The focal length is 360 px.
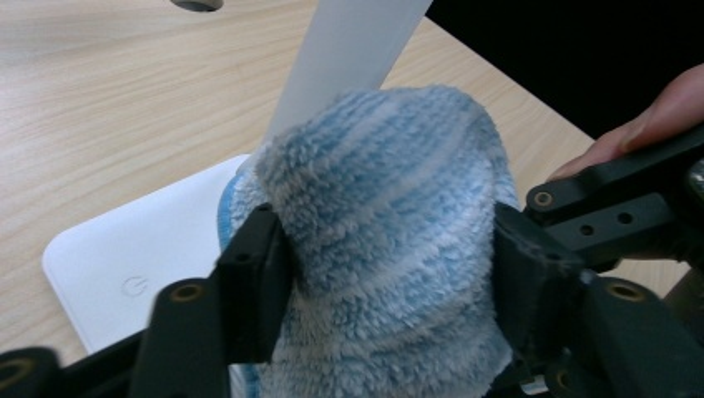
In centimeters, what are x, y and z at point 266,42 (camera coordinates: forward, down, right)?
(32.8, -14.4, -7.8)

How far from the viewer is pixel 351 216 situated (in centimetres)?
8.3

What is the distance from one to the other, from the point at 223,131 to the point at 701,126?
246mm

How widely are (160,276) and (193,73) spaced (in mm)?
172

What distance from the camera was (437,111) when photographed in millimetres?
91

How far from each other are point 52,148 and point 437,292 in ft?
0.773

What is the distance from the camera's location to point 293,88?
15.5cm

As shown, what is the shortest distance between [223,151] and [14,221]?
0.370 ft

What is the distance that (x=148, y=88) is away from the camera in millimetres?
254

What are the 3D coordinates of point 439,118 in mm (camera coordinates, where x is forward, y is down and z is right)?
(90, -20, 22)

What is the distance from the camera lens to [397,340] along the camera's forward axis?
0.082 metres

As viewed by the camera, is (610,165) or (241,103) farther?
(241,103)

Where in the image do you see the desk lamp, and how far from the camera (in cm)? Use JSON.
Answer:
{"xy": [141, 267], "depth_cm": 17.2}

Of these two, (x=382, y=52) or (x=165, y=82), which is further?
(x=165, y=82)

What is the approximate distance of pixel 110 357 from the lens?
6.4 centimetres

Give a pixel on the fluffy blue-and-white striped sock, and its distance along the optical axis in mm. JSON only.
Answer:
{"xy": [391, 218], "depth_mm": 82}

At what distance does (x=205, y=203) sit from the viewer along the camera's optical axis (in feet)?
0.658

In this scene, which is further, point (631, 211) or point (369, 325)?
point (631, 211)

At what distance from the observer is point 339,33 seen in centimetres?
13.5
